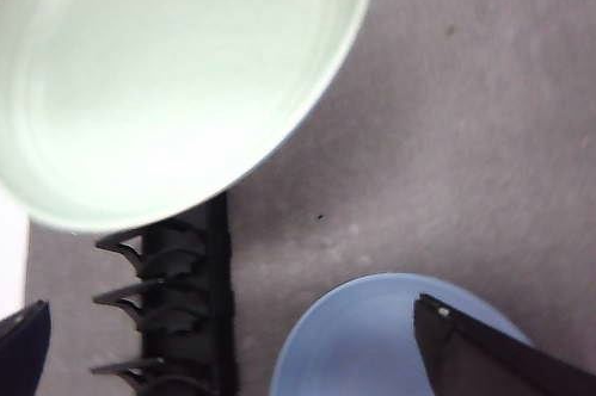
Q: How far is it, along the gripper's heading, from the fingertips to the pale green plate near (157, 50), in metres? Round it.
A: 0.19 metres
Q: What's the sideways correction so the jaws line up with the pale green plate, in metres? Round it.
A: Left by 0.04 metres
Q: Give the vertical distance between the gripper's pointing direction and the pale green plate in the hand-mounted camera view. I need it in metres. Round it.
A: Up by 0.05 metres
